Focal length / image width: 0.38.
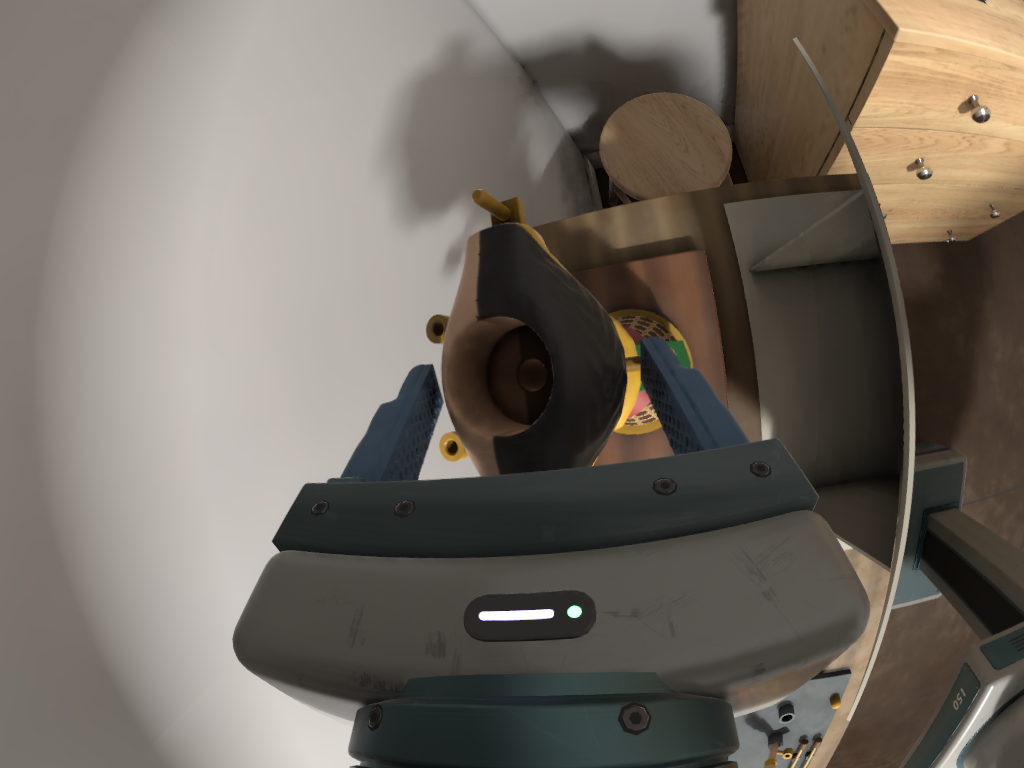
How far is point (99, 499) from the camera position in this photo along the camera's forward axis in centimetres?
9.5

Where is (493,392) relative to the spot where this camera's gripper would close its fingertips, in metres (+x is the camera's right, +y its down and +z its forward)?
(-0.019, 0.009, 0.004)

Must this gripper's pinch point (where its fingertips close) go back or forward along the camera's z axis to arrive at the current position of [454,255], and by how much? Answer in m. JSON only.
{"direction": "forward", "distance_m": 0.216}

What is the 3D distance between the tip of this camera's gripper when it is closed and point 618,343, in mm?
38

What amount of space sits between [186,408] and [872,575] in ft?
2.17

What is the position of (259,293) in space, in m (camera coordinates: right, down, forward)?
(-0.144, -0.052, 0.187)

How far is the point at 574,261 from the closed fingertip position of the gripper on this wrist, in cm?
33.7

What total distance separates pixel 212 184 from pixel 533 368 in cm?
20.7

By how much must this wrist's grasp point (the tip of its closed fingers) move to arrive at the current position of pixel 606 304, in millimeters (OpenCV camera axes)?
(93, -82, 253)

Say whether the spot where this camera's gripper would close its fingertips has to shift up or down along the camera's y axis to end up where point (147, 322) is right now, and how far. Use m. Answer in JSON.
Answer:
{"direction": "up", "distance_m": 0.024}

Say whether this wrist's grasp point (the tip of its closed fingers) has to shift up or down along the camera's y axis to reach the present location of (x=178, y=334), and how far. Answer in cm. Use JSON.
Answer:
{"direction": "up", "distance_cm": 1.9}

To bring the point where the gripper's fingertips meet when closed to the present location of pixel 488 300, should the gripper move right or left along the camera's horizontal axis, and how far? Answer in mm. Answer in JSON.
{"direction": "left", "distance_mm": 19}

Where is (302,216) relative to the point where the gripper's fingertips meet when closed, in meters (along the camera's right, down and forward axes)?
(-0.148, -0.104, 0.052)

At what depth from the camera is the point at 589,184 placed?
1.10 metres

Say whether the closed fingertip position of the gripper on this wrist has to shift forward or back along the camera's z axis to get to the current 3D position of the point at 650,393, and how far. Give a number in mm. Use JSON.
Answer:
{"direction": "back", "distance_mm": 18}

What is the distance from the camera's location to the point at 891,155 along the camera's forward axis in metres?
0.32

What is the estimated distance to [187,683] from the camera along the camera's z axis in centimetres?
10.4

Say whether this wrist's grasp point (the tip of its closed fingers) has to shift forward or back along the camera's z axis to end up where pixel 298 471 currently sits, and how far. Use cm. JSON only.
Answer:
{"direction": "forward", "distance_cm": 3.7}

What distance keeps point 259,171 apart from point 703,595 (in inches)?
11.03

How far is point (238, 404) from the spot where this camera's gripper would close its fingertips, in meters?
0.16
